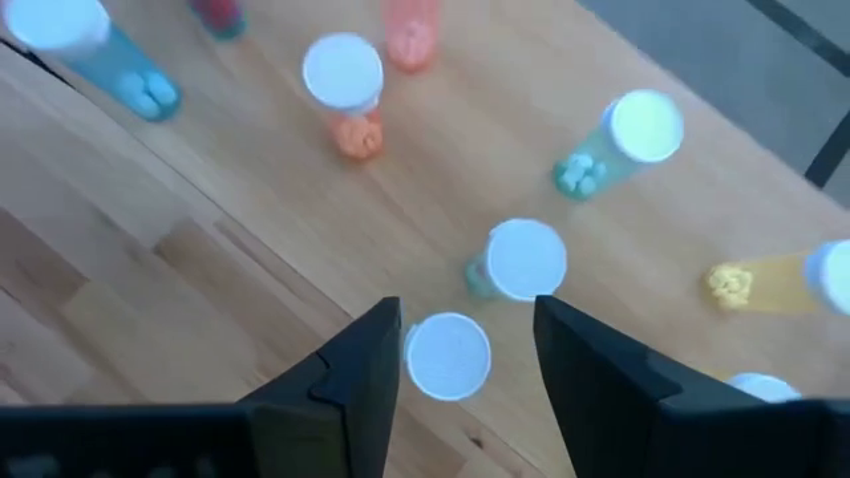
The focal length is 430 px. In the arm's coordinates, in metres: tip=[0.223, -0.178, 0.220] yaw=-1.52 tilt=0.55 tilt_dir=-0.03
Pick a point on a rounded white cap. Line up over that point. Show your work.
Rounded white cap: at (526, 250)
Spot straight below the gripper: (447, 316)
Error right in the picture ≈ 0.020 m
Error up in the picture ≈ 0.021 m
Picture right, in the arm's axes = (cos(yaw), sin(yaw)) = (cos(-1.52), sin(-1.52)) = (0.051, -0.999)
Picture up, in the arm's axes = (-sin(yaw), cos(yaw)) = (0.999, 0.051)
Move = error right * picture right + error up * picture up = 0.020 * (0.051, -0.999) + 0.021 * (0.999, 0.051) = (0.022, -0.019) m
Target = tip + move = (0.223, -0.178) + (0.022, -0.019) = (0.245, -0.197) m
Distance to move = sqrt(0.022^2 + (-0.019)^2) = 0.029 m
Lined up before the move (within 0.02 m)? 0.029 >= 0.02, so no
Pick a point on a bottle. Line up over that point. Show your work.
Bottle: at (635, 138)
Spot straight below the gripper: (447, 316)
Error right in the picture ≈ 0.059 m
Error up in the picture ≈ 0.060 m
Picture right, in the arm's axes = (cos(yaw), sin(yaw)) = (cos(-1.52), sin(-1.52)) = (0.051, -0.999)
Picture up, in the arm's axes = (-sin(yaw), cos(yaw)) = (0.999, 0.051)
Move = error right * picture right + error up * picture up = 0.059 * (0.051, -0.999) + 0.060 * (0.999, 0.051) = (0.063, -0.056) m
Target = tip + move = (0.223, -0.178) + (0.063, -0.056) = (0.286, -0.234) m
Distance to move = sqrt(0.063^2 + (-0.056)^2) = 0.084 m
Lined up before the move (within 0.02 m)? 0.084 >= 0.02, so no
